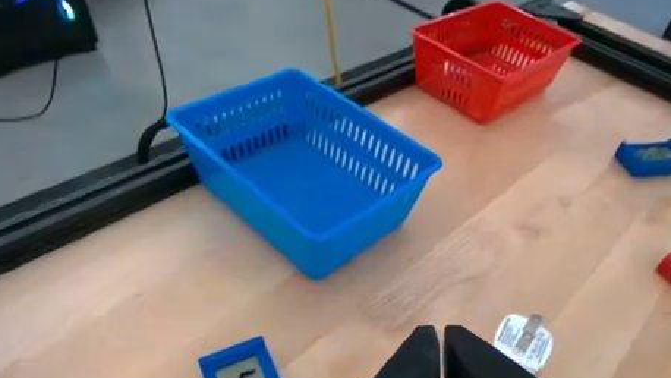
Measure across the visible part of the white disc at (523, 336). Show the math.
Physical size ≈ 3.1 cm
Endpoints: (501, 320), (549, 354)
Size in pixels = √((549 - 501)² + (354 - 320)²) = 59 px
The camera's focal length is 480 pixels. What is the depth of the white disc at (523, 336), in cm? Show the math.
Depth = focal length · physical size / size in pixels = 480 · 3.1 / 59 = 25.2 cm
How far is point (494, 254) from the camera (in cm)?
34.1
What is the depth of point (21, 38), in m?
1.78
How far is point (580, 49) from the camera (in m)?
0.58
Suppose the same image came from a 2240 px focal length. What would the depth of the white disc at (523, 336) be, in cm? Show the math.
Depth = focal length · physical size / size in pixels = 2240 · 3.1 / 59 = 117.7 cm
